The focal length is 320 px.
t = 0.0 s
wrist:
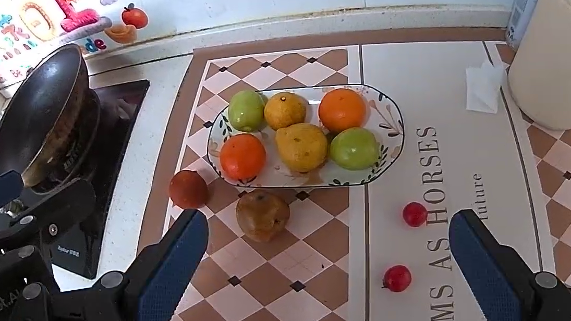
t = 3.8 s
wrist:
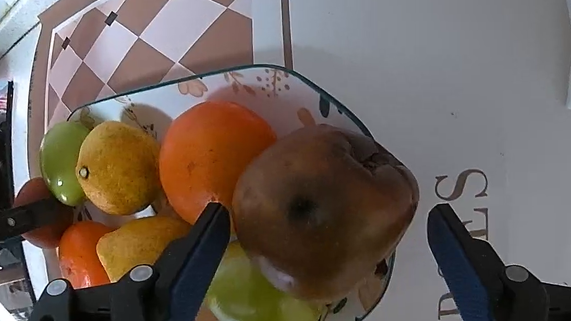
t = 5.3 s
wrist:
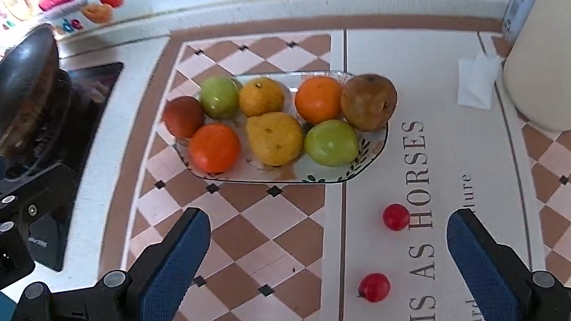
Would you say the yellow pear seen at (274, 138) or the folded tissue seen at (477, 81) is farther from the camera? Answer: The folded tissue
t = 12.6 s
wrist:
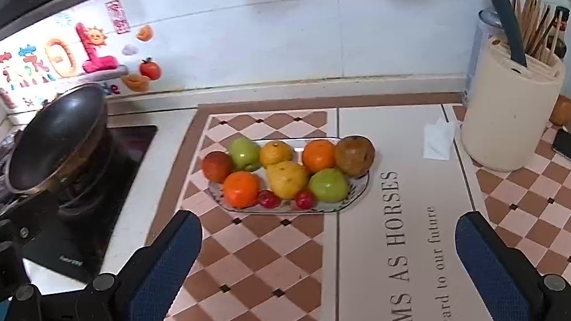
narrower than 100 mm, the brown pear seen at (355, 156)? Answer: Yes
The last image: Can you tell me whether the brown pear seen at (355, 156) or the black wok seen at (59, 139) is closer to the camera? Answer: The brown pear
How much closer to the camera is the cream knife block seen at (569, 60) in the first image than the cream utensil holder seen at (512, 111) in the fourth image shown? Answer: 130 mm
